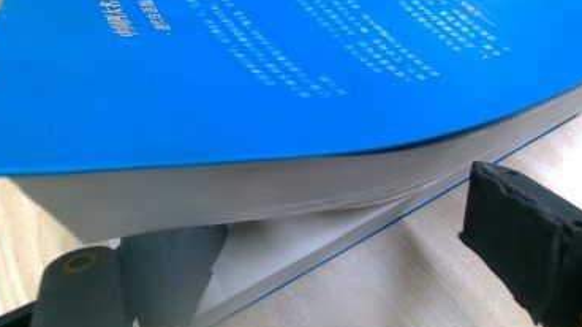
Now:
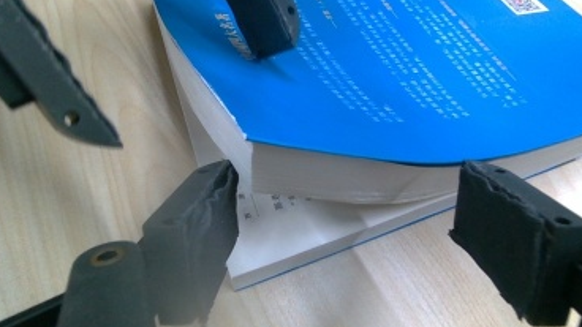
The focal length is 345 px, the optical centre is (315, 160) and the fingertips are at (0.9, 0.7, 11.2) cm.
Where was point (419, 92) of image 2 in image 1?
[371, 54]
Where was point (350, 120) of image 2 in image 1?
[269, 103]
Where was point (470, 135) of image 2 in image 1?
[441, 100]
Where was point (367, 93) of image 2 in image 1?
[298, 64]
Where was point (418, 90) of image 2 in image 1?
[369, 53]
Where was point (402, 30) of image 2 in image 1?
out of view
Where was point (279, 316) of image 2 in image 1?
out of view
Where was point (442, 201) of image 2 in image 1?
[420, 191]
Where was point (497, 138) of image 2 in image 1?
[478, 99]
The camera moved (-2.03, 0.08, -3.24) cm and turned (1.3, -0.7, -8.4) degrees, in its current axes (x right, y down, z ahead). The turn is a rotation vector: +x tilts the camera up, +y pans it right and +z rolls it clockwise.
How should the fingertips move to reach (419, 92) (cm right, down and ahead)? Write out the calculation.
Match in image 1: (371, 54)
Lens distortion: small
Without the rotation = (371, 54) rotated by (-1.3, 0.7, 8.4) degrees = (389, 72)
Parallax in x = 389 - 419 = -30 px
Pixels from centre = 389 - 315 = 74 px
Depth = (focal length * move right - pixels from centre * move ahead) / parallax = (345 * (-2.03) - 74 * (-3.24)) / (-30) = (-700.35 - (-239.76)) / (-30) = -460.59 / (-30) = 15.4 cm
Right of the camera = (x - centre x) * depth / focal length = (419 - 315) * 15.4 / 345 = 4.6 cm
Down from the camera = (y - centre y) * depth / focal length = (92 - 160) * 15.4 / 345 = -3.0 cm
From the fingertips = (right, down, depth) - fingertips = (4.6, -3.0, 15.4) - (0.9, 0.7, 11.2) = (3.7, -3.7, 4.2) cm
Between the fingers? no
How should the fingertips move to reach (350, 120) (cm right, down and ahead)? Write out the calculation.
Match in image 1: (269, 103)
Lens distortion: small
Without the rotation = (269, 103) rotated by (-1.3, 0.7, 8.4) degrees = (282, 105)
Parallax in x = 282 - 350 = -68 px
Pixels from centre = 282 - 315 = -33 px
Depth = (focal length * move right - pixels from centre * move ahead) / parallax = (345 * (-2.03) - (-33) * (-3.24)) / (-68) = (-700.35 - 106.92) / (-68) = -807.27 / (-68) = 11.9 cm
Right of the camera = (x - centre x) * depth / focal length = (350 - 315) * 11.9 / 345 = 1.2 cm
Down from the camera = (y - centre y) * depth / focal length = (120 - 160) * 11.9 / 345 = -1.4 cm
From the fingertips = (right, down, depth) - fingertips = (1.2, -1.4, 11.9) - (0.9, 0.7, 11.2) = (0.3, -2.1, 0.7) cm
Between the fingers? maybe
